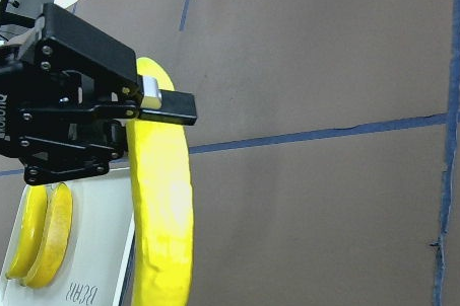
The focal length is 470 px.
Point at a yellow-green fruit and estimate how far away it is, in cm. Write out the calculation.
Pixel: (50, 257)
Opposite edges: (36, 287), (70, 190)
Size in the image = √((70 − 36)² + (287 − 190)²) = 103 px
Physical size ≈ 17.3 cm
Depth = focal length × physical size / size in the image = 470 × 17.3 / 103 = 78.9 cm
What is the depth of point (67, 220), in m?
0.796
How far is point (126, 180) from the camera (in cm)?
71.8
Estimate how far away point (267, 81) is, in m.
0.569
